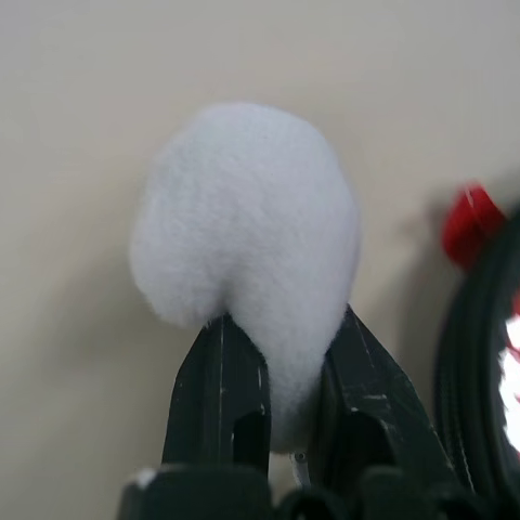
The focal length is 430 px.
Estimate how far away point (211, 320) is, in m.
0.076
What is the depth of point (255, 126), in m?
0.074
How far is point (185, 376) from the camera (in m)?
0.067
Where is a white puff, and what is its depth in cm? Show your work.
Position in the image: (246, 232)
Endpoints: (132, 239), (347, 299)
Size in pixels = √((347 - 132)² + (299 - 239)²) = 223 px
Real size ≈ 3.9 cm
Distance from the camera = focal length × real size / size in pixels = 430 × 3.9 / 223 = 7.5 cm
